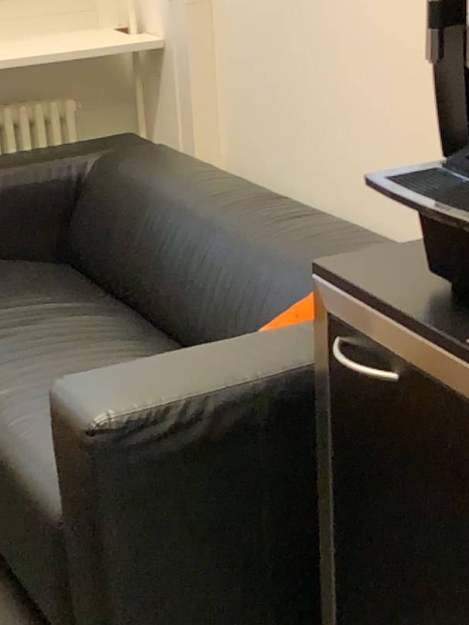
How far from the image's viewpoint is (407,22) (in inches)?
92.5

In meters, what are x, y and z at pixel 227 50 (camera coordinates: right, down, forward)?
(-0.02, -0.66, 3.16)

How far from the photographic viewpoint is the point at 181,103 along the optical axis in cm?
349

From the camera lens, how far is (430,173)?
1.44 metres

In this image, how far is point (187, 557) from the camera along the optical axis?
1934 mm

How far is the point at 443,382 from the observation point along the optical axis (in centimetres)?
133

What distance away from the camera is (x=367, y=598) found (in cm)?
164

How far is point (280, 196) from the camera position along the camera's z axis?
2.95 m

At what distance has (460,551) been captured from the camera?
139cm

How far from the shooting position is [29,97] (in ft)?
11.7
